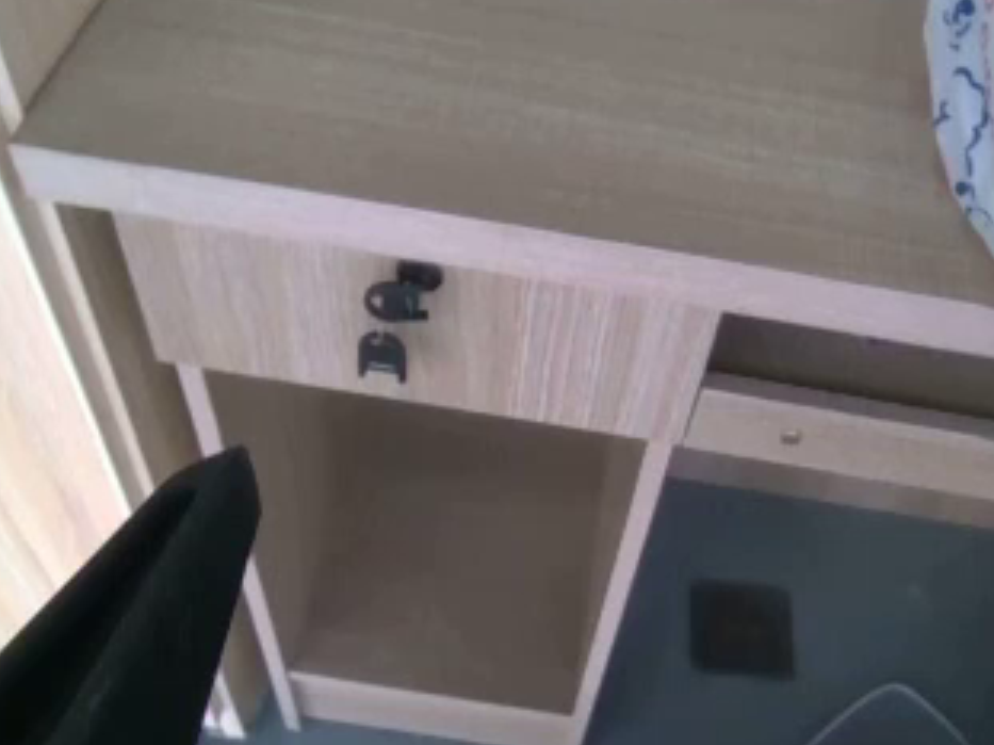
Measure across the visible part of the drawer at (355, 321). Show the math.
True span ~ 28.6 cm
Edge pixels: (134, 286), (699, 377)
Span in pixels = sqrt((699 - 134)**2 + (377 - 286)**2) = 572 px
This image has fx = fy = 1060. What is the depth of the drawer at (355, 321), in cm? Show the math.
Distance from the camera = focal length * true span / span in pixels = 1060 * 28.6 / 572 = 53.0 cm
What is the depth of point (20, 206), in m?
0.480
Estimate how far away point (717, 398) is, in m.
0.541
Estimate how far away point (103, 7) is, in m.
0.505
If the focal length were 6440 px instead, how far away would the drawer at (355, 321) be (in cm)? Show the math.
Distance from the camera = focal length * true span / span in pixels = 6440 * 28.6 / 572 = 322.0 cm
